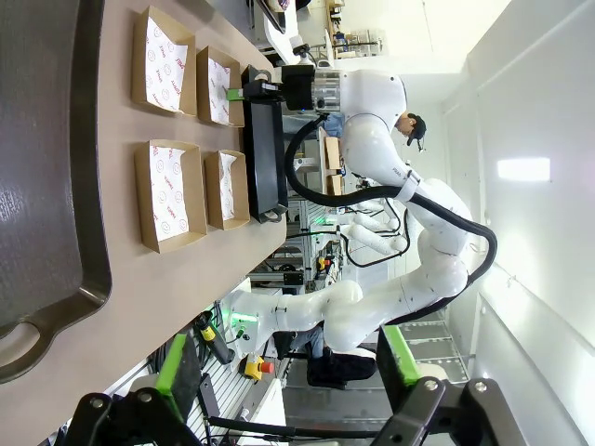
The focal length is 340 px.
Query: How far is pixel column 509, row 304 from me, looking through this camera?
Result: 3.00 meters.
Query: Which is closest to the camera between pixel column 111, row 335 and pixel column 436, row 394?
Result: Pixel column 436, row 394.
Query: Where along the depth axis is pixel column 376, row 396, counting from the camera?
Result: 3.55 meters.
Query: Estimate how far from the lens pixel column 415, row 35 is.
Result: 3.81 meters.
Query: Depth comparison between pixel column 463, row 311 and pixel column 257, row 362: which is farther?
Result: Pixel column 463, row 311.
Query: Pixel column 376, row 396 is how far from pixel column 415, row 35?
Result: 4.61 meters.
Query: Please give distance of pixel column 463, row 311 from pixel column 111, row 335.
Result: 5.02 meters.
